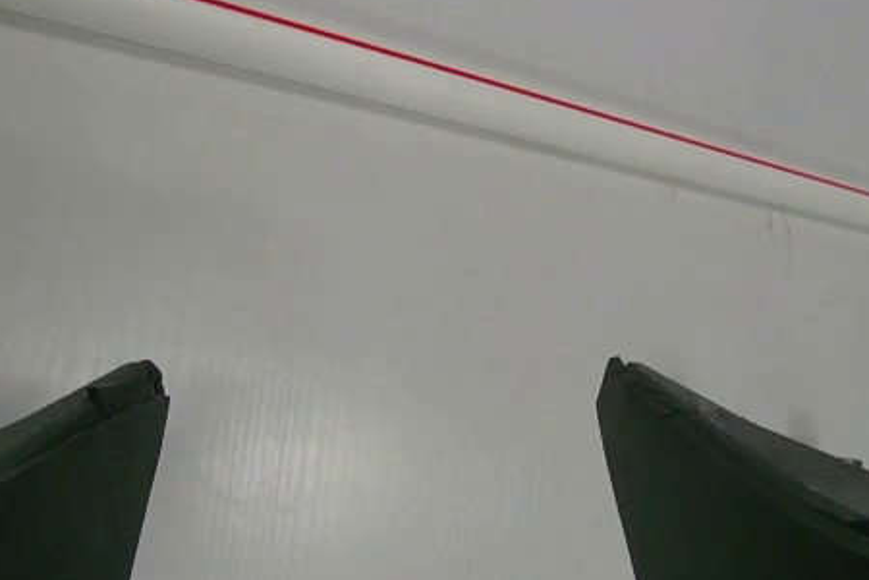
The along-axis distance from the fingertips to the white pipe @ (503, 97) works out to 171 millimetres.
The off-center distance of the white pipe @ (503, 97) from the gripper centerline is 46 millimetres to the right.
